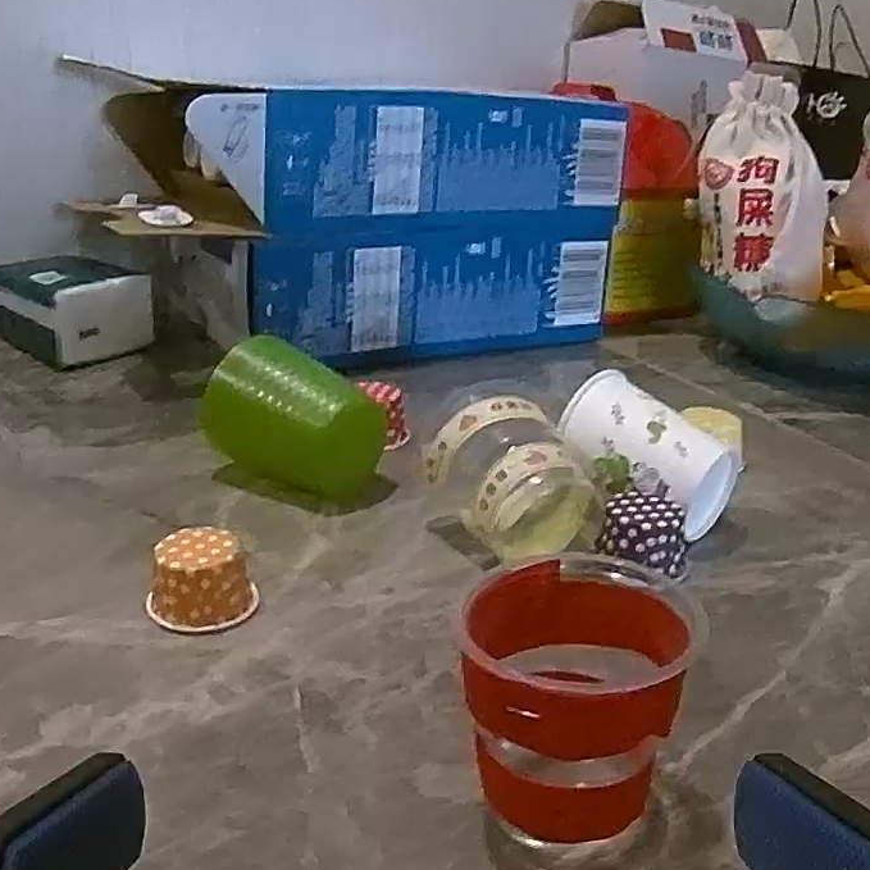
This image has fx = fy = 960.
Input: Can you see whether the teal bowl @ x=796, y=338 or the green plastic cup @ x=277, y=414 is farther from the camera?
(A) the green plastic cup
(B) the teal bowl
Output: B
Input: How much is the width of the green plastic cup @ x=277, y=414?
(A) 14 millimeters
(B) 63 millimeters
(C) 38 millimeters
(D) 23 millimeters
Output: B
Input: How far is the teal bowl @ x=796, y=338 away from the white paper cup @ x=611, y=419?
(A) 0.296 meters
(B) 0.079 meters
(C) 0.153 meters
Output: A
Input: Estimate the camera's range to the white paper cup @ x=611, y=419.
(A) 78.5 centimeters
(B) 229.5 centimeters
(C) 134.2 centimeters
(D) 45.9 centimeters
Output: D
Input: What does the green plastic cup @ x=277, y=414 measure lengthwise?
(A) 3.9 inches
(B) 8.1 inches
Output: A
